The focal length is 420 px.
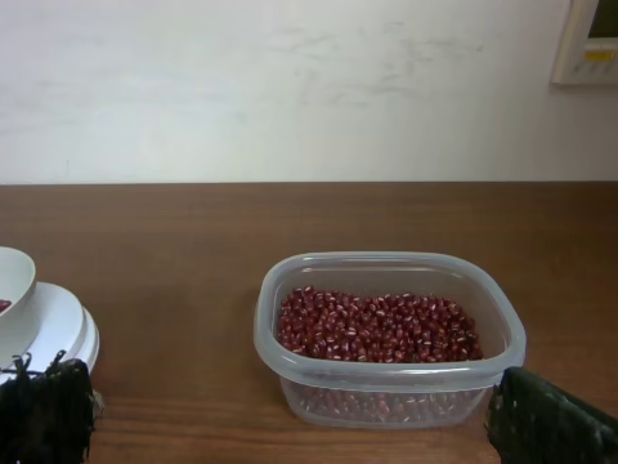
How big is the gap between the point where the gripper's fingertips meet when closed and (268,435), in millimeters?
201

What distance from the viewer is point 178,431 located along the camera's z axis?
0.270 metres

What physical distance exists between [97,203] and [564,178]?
677 millimetres

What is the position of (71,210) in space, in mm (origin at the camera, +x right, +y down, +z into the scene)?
(-316, -28, 544)

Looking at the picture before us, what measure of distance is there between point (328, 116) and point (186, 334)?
1.191 ft

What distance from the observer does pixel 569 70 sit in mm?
549

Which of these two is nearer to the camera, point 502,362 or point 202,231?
point 502,362

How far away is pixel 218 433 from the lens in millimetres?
270

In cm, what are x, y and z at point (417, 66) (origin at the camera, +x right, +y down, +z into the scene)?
(14.3, -21.7, 55.1)

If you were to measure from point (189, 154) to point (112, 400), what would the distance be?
39.1 centimetres

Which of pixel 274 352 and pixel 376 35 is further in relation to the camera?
pixel 376 35

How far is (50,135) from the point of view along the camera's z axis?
1.922 feet

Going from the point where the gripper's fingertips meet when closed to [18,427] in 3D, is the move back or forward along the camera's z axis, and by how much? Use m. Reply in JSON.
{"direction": "back", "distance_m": 0.023}

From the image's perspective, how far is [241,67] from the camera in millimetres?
547

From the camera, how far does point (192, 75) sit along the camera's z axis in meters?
0.551

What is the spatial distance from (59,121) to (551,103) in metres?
0.685

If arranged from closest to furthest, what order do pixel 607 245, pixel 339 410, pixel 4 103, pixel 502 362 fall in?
pixel 502 362 < pixel 339 410 < pixel 607 245 < pixel 4 103

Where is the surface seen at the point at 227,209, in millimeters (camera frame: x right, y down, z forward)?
(-108, -30, 549)

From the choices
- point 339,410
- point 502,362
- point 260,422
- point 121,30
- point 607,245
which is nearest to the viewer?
point 502,362

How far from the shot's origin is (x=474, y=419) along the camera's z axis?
11.01 inches

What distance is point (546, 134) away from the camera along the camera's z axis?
1.962 ft

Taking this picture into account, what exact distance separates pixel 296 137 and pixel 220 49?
15.2 centimetres

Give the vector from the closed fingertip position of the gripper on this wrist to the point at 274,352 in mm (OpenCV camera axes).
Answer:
(-16, 33, 139)

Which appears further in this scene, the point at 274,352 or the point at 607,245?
the point at 607,245

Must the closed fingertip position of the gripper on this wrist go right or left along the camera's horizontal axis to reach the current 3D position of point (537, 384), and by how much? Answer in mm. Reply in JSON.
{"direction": "right", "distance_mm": 48}

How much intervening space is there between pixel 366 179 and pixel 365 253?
323mm

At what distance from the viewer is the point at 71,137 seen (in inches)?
23.13
